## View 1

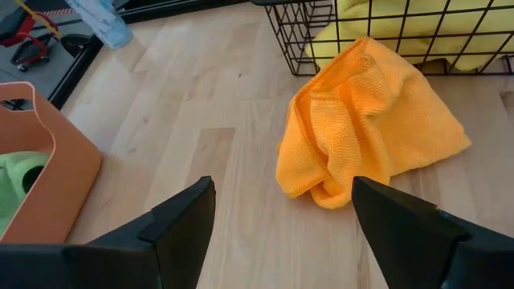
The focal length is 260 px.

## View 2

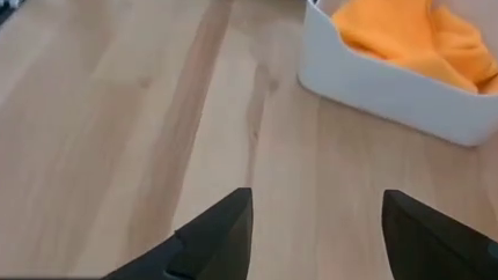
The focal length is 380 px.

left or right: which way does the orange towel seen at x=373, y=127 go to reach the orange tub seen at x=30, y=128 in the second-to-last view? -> left
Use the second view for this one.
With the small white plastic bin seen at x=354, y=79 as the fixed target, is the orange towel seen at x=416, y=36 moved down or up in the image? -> down
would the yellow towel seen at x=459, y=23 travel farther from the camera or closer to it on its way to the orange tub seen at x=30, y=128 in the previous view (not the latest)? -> farther
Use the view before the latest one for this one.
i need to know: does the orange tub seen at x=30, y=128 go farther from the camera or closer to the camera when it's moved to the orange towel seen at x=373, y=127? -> closer
